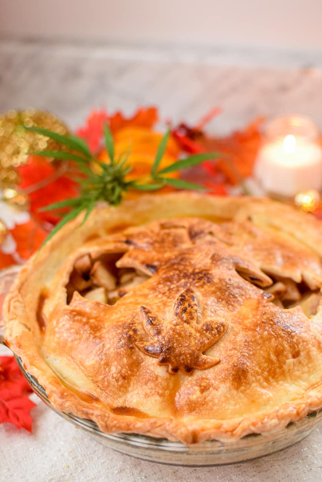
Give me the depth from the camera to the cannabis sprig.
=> ~665 millimetres
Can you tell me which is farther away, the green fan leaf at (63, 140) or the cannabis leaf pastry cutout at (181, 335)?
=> the green fan leaf
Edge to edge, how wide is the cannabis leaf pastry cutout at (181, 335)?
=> ~57 millimetres
